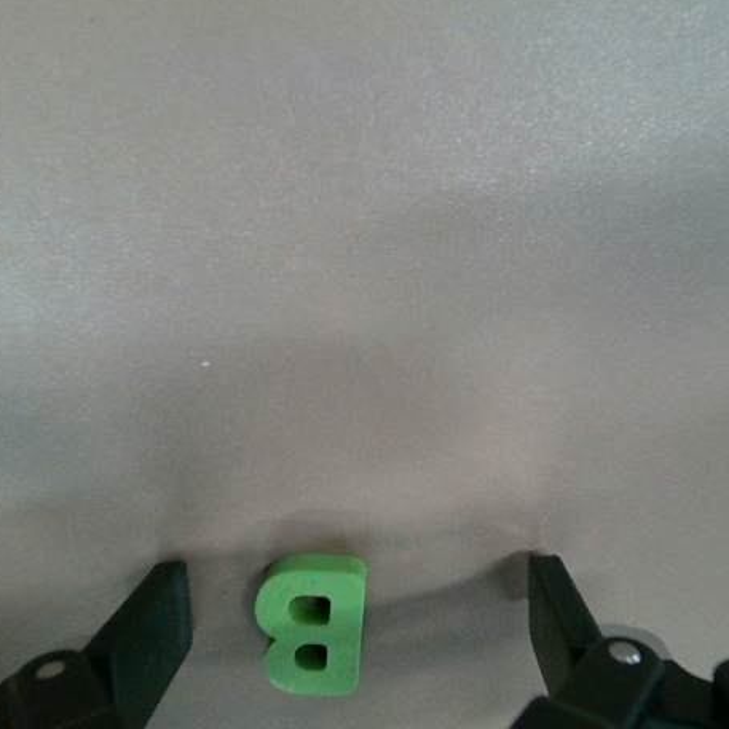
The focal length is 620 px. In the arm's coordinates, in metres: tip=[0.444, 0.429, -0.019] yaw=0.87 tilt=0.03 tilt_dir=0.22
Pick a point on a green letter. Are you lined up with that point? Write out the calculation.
Green letter: at (310, 602)
Where the gripper would land: (360, 573)
Gap right in the image ≈ -0.011 m
Gap up in the image ≈ 0.001 m
Image right, in the arm's axes = (cos(yaw), sin(yaw)) = (cos(0.87), sin(0.87)) = (0.645, 0.764)
Image up, in the arm's axes = (-sin(yaw), cos(yaw)) = (-0.764, 0.645)
Move = gap right * image right + gap up * image up = -0.011 * (0.645, 0.764) + 0.001 * (-0.764, 0.645) = (-0.008, -0.008) m
New position = tip + move = (0.444, 0.429) + (-0.008, -0.008) = (0.436, 0.421) m
Distance to move = sqrt((-0.008)^2 + (-0.008)^2) = 0.011 m
Lined up (within 0.02 m)? 0.011 < 0.02, so yes
